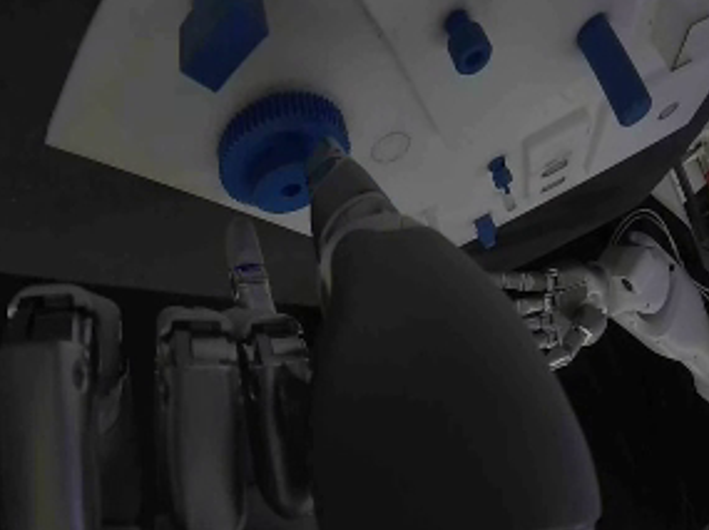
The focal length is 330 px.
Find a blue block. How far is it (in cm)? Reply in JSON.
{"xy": [227, 21], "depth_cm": 6.8}
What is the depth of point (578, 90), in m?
0.161
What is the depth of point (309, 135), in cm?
13.3
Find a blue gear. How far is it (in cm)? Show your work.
Pixel: (264, 150)
Opposite edges: (240, 200), (319, 97)
Span in pixels = √((319 − 240)² + (200 − 97)²) = 130 px
Actual span ≈ 5.4 cm
Depth = focal length × actual span / span in pixels = 330 × 5.4 / 130 = 13.7 cm
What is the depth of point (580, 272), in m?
0.365
